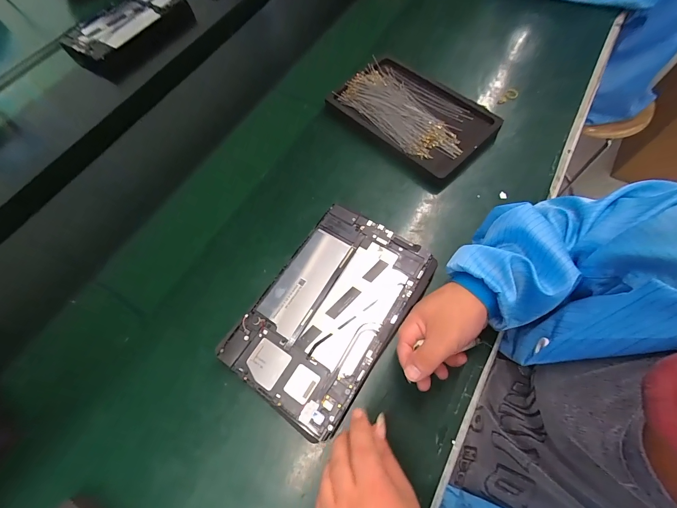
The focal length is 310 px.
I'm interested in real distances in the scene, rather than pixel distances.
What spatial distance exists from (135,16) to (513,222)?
34.45 inches

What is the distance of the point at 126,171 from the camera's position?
0.688 meters

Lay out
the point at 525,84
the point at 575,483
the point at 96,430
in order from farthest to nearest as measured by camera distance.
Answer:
1. the point at 525,84
2. the point at 96,430
3. the point at 575,483

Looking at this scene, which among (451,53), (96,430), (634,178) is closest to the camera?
(96,430)

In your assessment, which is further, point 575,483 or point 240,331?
point 240,331

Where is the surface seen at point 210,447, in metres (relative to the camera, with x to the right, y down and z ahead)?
(-0.139, 0.210, 0.335)

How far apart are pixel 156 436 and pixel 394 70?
2.073ft

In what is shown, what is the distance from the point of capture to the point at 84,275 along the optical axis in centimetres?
76.1

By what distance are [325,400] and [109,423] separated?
0.821ft

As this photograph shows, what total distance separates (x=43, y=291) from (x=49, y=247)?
0.108 metres

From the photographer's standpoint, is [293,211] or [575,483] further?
[293,211]

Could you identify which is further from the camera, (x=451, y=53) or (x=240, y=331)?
(x=451, y=53)

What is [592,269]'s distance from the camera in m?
0.254

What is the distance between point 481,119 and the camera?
1.563 feet

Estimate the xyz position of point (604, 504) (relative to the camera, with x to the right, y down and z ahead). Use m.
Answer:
(0.153, 0.145, 0.179)

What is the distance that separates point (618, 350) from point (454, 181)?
11.69 inches

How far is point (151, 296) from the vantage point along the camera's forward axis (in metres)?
0.425

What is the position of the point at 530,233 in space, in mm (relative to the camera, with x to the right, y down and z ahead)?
(173, -19, 278)

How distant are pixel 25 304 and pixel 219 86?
677 millimetres

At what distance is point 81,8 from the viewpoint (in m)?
0.798

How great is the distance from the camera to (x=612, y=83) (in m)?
0.665

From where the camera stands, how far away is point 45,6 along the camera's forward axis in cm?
81.8

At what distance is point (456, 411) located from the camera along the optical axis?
331mm
